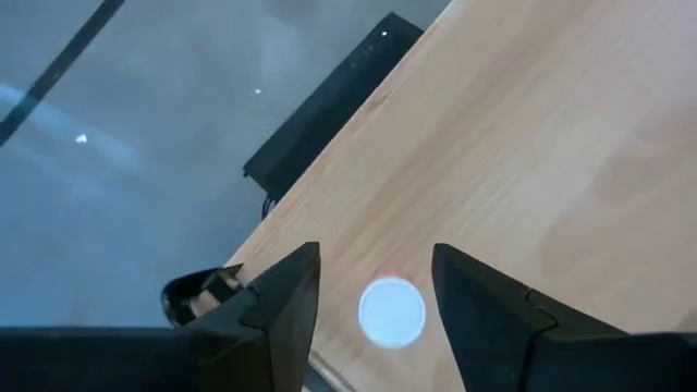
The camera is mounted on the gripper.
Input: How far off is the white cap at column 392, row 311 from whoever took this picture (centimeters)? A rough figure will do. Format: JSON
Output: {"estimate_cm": 19}
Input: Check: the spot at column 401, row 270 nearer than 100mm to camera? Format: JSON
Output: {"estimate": false}
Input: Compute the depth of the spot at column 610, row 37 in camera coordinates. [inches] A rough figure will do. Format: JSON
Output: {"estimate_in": 8}
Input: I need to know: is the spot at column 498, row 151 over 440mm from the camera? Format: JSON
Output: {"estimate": false}
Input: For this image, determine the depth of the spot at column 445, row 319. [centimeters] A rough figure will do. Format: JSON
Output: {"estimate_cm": 10}
